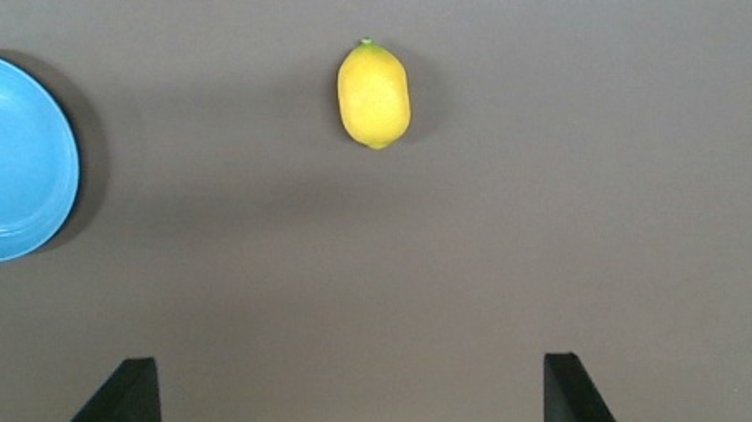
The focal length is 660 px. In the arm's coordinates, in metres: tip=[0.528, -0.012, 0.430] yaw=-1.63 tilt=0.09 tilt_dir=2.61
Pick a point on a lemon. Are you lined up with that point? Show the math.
Lemon: pixel (376, 102)
Going straight down, the gripper lands at: (397, 106)
Offset right in the picture: about -0.017 m
Offset up in the picture: about 0.004 m
Picture right, in the arm's axes = (cos(yaw), sin(yaw)) = (cos(-1.63), sin(-1.63)) = (-0.059, -0.998)
Picture up, in the arm's axes = (-sin(yaw), cos(yaw)) = (0.998, -0.059)
Move = offset right * picture right + offset up * picture up = -0.017 * (-0.059, -0.998) + 0.004 * (0.998, -0.059) = (0.005, 0.017) m
Target = tip + move = (0.528, -0.012) + (0.005, 0.017) = (0.533, 0.005) m
Length of the move = sqrt(0.005^2 + 0.017^2) = 0.018 m
Lined up (within 0.02 m)? 0.018 < 0.02, so yes
